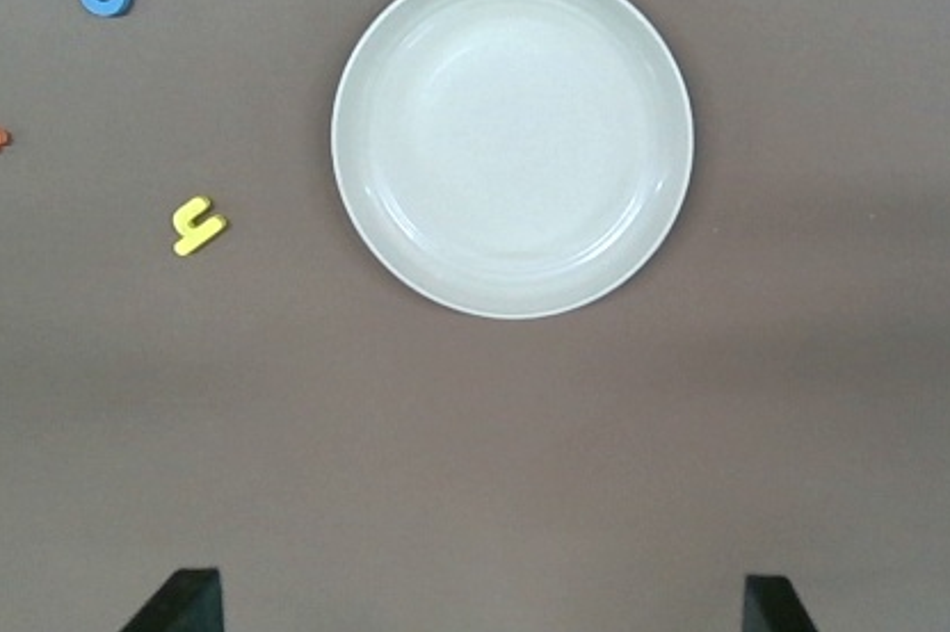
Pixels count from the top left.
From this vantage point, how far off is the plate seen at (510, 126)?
50.2 centimeters
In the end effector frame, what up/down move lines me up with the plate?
Up by 10.3 centimeters
